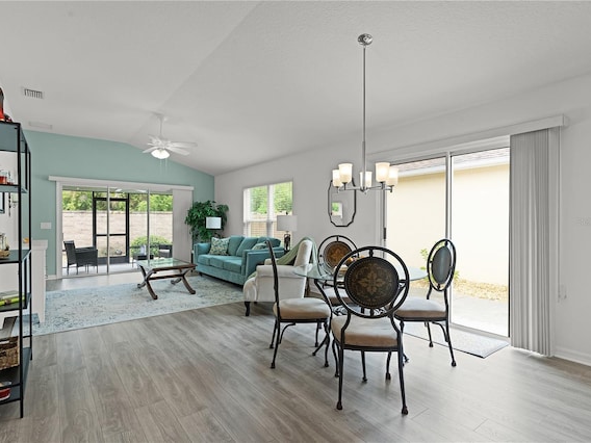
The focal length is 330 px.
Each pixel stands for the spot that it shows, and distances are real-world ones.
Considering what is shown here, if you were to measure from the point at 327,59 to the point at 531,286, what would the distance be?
3.01 m

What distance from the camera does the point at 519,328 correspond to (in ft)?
10.9

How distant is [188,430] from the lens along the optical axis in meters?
1.96

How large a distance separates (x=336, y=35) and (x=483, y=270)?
9.71ft

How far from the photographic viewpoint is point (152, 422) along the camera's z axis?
202 centimetres

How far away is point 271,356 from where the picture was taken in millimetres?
3052

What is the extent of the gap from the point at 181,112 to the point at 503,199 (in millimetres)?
4745

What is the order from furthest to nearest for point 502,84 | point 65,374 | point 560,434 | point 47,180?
point 47,180, point 502,84, point 65,374, point 560,434

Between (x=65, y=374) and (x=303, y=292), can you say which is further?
(x=303, y=292)

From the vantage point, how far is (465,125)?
3.81m

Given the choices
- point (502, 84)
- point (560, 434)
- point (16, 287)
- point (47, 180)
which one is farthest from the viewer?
point (47, 180)

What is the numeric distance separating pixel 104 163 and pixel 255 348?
21.1ft

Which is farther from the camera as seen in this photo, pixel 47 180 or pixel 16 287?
pixel 47 180

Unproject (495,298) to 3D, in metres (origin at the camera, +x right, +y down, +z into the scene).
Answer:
(2.23, 0.86, 3.78)

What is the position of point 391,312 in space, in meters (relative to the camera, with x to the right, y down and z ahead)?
(0.66, 0.62, 2.29)

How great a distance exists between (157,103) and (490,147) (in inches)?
185

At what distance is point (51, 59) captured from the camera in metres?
3.75

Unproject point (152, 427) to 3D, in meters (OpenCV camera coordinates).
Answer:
(-0.87, 1.26, 1.97)

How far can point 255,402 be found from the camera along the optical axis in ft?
7.44

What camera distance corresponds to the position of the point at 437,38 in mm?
2888

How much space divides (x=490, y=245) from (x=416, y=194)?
3.52 ft

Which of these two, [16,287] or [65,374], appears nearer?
[65,374]

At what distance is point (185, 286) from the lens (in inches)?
224
